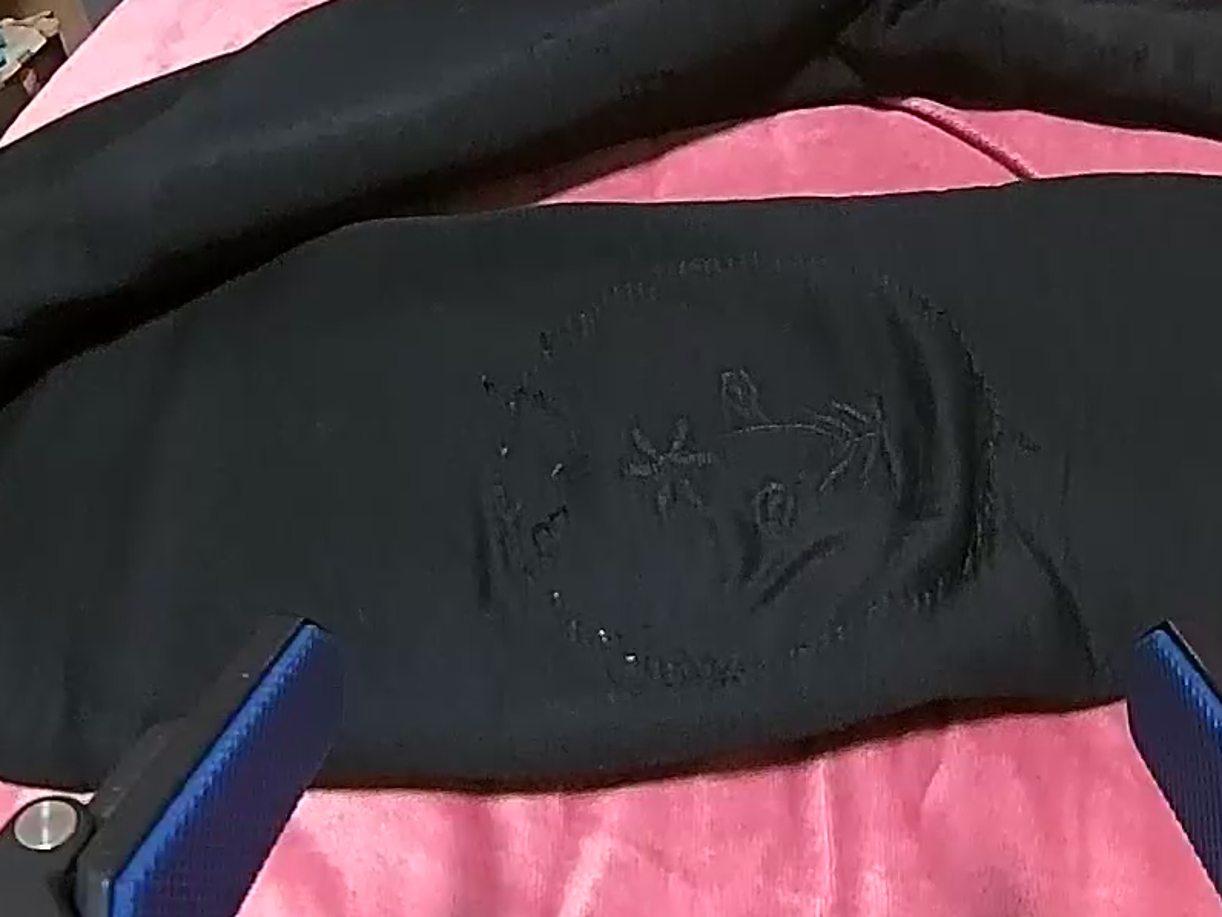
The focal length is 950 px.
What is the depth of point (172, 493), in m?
0.253
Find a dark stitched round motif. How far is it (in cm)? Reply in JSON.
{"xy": [742, 472], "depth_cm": 25.3}
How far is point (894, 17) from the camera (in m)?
0.360
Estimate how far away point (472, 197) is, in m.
0.342
